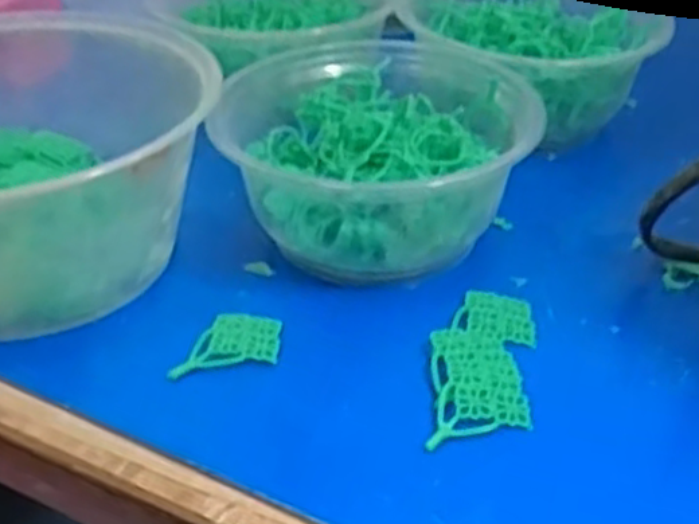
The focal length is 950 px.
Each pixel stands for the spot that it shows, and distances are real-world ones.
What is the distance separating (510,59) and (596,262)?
4.03 inches

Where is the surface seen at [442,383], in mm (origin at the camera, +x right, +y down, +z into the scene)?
(32, 42, 330)

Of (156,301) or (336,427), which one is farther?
(156,301)

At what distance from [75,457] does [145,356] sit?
50mm

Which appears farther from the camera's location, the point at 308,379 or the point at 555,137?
the point at 555,137

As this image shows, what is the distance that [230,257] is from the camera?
403 millimetres

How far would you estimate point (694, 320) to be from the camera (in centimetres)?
36.7

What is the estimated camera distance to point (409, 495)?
296mm

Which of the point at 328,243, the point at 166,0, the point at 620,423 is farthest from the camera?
the point at 166,0

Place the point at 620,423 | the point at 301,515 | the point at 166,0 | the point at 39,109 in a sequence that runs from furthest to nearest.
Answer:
1. the point at 166,0
2. the point at 39,109
3. the point at 620,423
4. the point at 301,515

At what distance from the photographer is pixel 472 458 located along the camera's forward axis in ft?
1.009

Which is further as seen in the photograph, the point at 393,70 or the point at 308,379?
the point at 393,70

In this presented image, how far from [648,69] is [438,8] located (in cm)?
14.6

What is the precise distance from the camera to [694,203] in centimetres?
43.3

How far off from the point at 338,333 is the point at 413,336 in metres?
0.028

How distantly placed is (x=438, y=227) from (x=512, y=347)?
0.058m

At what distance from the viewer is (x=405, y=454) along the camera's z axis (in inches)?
12.18

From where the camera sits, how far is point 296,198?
0.374m

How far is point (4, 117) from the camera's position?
0.436 m

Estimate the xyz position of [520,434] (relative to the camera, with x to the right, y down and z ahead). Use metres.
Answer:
(0.057, 0.057, 0.316)

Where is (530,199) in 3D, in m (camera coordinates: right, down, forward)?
(0.084, -0.029, 0.440)

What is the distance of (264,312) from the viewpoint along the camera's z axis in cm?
37.3

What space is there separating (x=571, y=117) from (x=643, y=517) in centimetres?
22.3
